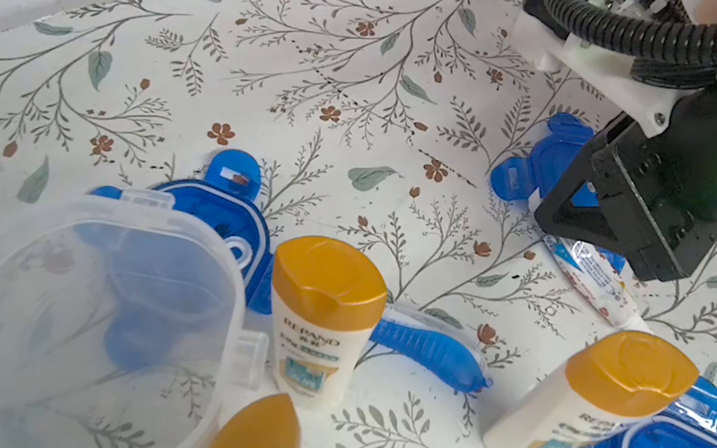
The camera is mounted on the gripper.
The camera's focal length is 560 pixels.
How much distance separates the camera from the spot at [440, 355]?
29 cm
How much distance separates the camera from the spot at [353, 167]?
36 cm
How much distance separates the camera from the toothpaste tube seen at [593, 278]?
33 cm
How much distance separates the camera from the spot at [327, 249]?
20 cm
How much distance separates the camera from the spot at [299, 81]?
39 cm
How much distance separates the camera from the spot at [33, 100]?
35 cm
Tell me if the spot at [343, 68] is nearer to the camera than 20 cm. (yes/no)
no
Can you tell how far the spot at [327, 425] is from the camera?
28 cm
